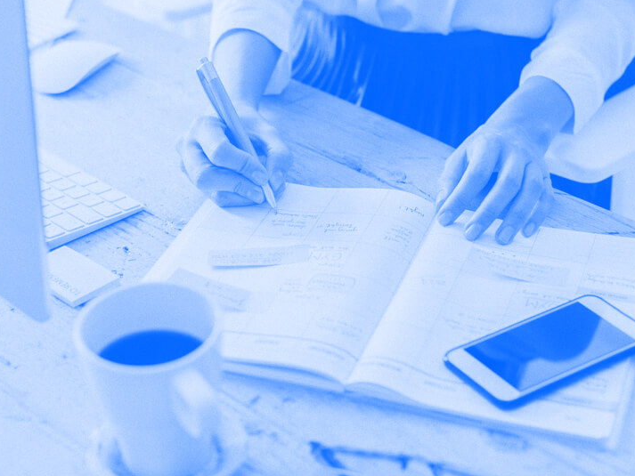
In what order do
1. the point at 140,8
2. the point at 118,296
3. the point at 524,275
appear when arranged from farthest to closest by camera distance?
1. the point at 140,8
2. the point at 524,275
3. the point at 118,296

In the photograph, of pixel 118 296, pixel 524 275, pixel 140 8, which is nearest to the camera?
pixel 118 296

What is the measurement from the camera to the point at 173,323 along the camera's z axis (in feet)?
1.80

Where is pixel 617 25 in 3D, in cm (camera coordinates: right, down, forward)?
(34, -24, 98)

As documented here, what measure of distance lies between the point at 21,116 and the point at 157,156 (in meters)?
0.43

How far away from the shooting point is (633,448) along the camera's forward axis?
574 millimetres

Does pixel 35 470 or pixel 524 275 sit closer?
pixel 35 470

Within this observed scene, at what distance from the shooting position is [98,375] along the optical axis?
0.49 m

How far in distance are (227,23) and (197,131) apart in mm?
272

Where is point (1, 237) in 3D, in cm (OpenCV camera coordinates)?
(-21, 0, 59)

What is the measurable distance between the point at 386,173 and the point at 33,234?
17.3 inches

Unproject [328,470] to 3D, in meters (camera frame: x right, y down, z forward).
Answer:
(0.01, 0.15, 0.56)

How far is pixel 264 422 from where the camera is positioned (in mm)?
600

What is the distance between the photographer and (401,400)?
1.99 feet

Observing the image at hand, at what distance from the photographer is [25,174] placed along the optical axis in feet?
1.74

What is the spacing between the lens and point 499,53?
113 cm

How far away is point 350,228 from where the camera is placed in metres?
0.79

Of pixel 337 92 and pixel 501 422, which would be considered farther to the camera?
pixel 337 92

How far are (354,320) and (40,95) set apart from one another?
0.57 metres

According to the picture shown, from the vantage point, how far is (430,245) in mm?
766

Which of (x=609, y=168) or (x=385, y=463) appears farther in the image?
(x=609, y=168)

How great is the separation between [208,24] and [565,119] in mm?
1754

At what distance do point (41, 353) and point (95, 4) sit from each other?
766 millimetres
